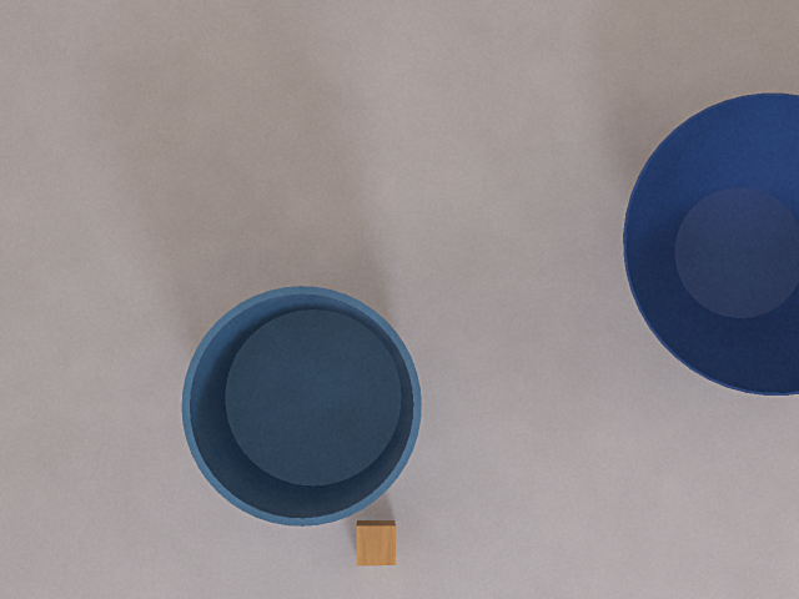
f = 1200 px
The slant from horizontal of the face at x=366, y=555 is 0 degrees.
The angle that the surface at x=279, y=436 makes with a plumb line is 90 degrees.
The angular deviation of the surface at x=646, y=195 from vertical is 30 degrees.
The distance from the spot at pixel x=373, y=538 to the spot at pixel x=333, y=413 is 6.9 cm.
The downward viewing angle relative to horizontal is 88 degrees.
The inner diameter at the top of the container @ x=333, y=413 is 10.3 cm.
